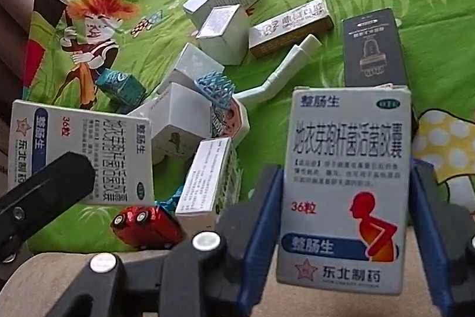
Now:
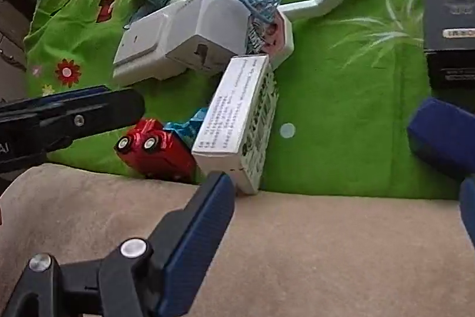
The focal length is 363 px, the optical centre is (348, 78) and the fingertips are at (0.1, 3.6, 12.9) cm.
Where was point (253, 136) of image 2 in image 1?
[224, 200]
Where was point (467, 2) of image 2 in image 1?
[378, 65]
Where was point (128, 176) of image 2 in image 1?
[125, 252]
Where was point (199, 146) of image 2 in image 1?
[181, 209]
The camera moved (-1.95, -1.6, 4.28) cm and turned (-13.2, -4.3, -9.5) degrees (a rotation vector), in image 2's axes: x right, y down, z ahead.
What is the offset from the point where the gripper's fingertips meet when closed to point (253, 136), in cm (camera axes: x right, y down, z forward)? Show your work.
Match in image 1: (224, 200)
Lens distortion: too large to triangulate
Depth: about 17.0 cm
Right of the camera: about -4.6 cm
Down from the camera: about 2.8 cm
Offset = (right, down, depth) - fingertips = (-4.6, 2.8, 17.0) - (0.1, 3.6, 12.9) = (-4.7, -0.8, 4.1) cm
Between the fingers? no
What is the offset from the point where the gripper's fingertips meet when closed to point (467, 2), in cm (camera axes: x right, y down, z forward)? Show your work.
Match in image 1: (378, 65)
Lens distortion: too large to triangulate
Depth: about 17.4 cm
Right of the camera: about 6.1 cm
Down from the camera: about -3.8 cm
Offset = (right, down, depth) - fingertips = (6.1, -3.8, 17.4) - (0.1, 3.6, 12.9) = (6.0, -7.4, 4.5) cm
Between the fingers? no
